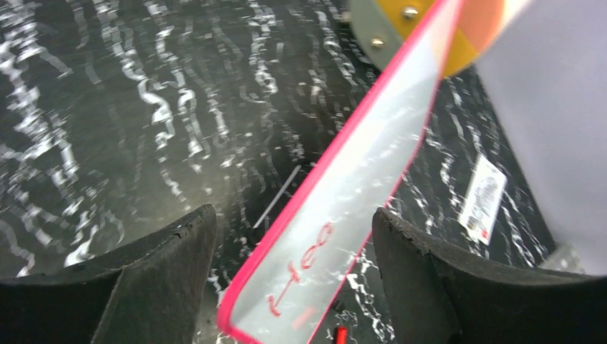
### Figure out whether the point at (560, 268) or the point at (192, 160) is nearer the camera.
In this photo, of the point at (192, 160) and the point at (560, 268), the one closer to the camera is the point at (192, 160).

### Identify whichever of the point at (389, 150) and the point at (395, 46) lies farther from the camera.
Of the point at (389, 150) and the point at (395, 46), the more remote from the camera is the point at (395, 46).

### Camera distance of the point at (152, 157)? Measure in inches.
The camera's distance to the point at (152, 157) comes out to 15.7 inches.

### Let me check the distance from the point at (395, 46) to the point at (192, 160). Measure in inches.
The vector from the point at (395, 46) to the point at (192, 160) has a length of 15.0 inches.

